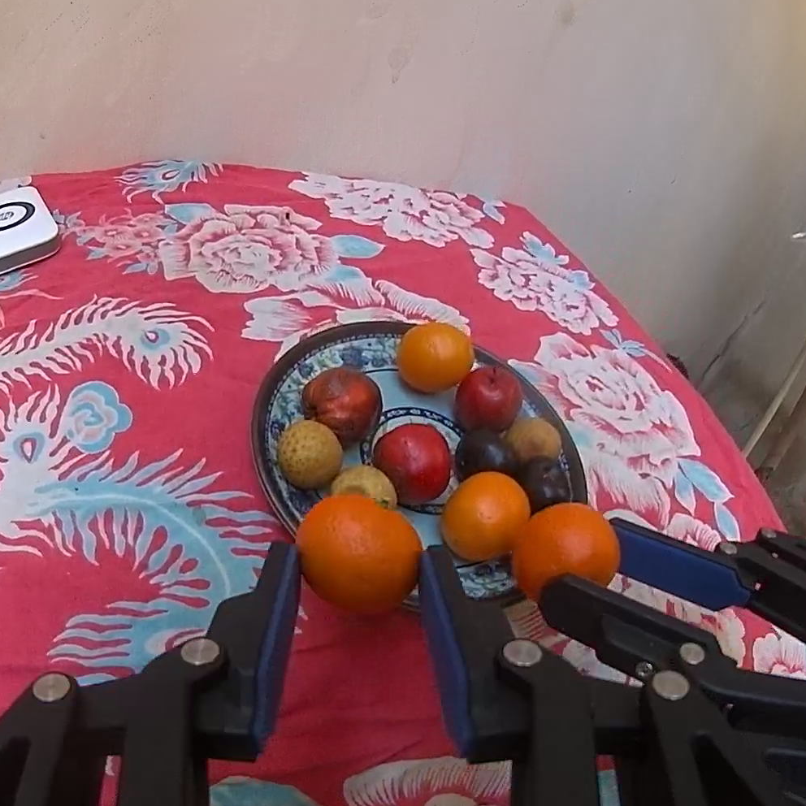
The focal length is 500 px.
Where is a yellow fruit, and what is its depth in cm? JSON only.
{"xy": [309, 455], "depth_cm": 17.2}
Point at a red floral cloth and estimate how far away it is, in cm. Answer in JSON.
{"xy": [52, 499], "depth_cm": 16.2}
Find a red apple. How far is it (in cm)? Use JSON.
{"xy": [490, 396], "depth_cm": 21.2}
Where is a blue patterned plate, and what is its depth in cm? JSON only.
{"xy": [368, 345], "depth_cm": 24.3}
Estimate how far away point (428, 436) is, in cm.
18.4
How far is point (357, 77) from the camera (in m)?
0.335
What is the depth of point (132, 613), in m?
0.145
